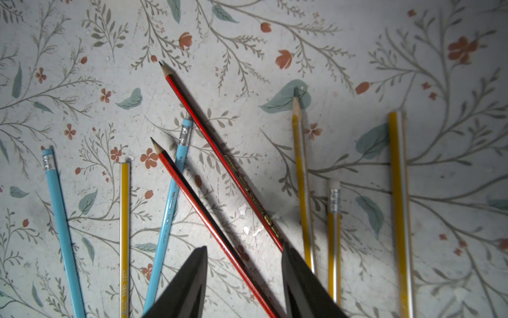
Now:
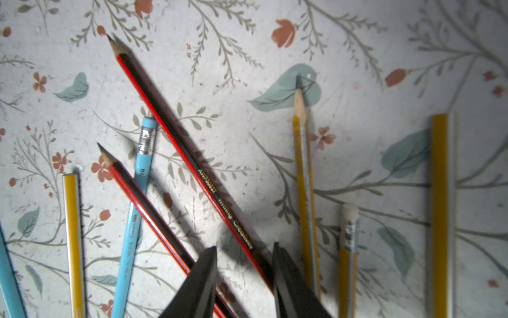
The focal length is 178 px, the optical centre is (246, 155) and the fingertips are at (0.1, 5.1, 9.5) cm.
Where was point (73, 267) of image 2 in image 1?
[123, 236]
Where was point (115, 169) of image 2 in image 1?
[163, 156]
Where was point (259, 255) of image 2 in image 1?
[269, 220]
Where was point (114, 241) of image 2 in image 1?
[155, 215]
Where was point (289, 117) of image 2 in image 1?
[288, 117]
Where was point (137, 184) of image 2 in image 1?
[178, 168]
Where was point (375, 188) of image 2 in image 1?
[352, 167]
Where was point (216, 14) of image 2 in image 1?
[237, 46]
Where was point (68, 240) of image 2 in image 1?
[120, 214]
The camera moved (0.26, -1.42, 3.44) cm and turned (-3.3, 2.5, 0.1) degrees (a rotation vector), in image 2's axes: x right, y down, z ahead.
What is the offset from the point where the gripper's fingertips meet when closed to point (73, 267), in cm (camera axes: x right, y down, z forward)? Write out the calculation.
Same point in image 1: (123, 236)
Lens distortion: small
With the camera's turn undone = (123, 236) rotated by (3.3, -2.5, -0.1) degrees = (115, 226)
Disparity in x = 115 - 73 = 42 px
Pixels from centre = 115 - 246 = -131 px
Depth = (focal length * move right - pixels from centre * move ahead) / disparity = (178 * 0.26 - (-131) * 3.44) / 42 = (46.28 - (-450.64)) / 42 = 496.92 / 42 = 11.8 cm
Right of the camera ≈ -11.5 cm
Down from the camera ≈ 6.9 cm
From the fingertips = (right, down, depth) - fingertips = (-11.5, 6.9, 11.8) - (0.1, 5.1, 9.5) = (-11.6, 1.8, 2.3) cm
Would the fingertips close on that exact spot? no
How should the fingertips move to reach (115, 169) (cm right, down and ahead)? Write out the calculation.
Same point in image 1: (163, 156)
Lens distortion: small
With the camera's turn undone = (163, 156) rotated by (3.3, -2.5, -0.1) degrees = (153, 146)
Disparity in x = 153 - 115 = 38 px
Pixels from centre = 153 - 246 = -93 px
Depth = (focal length * move right - pixels from centre * move ahead) / disparity = (178 * 0.26 - (-93) * 3.44) / 38 = (46.28 - (-319.92)) / 38 = 366.2 / 38 = 9.6 cm
Right of the camera = (x - centre x) * depth / focal length = (115 - 246) * 9.6 / 178 = -7.1 cm
Down from the camera = (y - centre y) * depth / focal length = (169 - 155) * 9.6 / 178 = 0.8 cm
From the fingertips = (right, down, depth) - fingertips = (-7.1, 0.8, 9.6) - (0.1, 5.1, 9.5) = (-7.2, -4.3, 0.1) cm
Would the fingertips close on that exact spot? no
